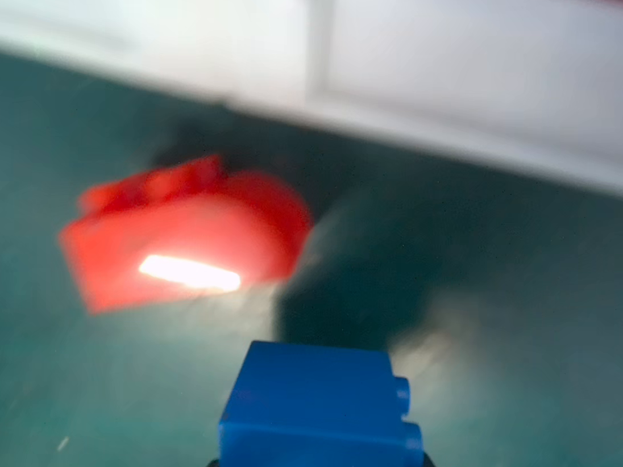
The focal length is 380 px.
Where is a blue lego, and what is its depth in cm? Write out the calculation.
Location: (318, 443)
Opposite edges: (219, 439), (422, 460)
Apparent span = √((422 - 219)² + (460 - 439)²) = 204 px
Actual span ≈ 4.2 cm
Distance = focal length · actual span / apparent span = 380 · 4.2 / 204 = 7.8 cm
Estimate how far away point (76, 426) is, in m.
0.146
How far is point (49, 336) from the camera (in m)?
0.133
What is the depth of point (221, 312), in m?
0.122
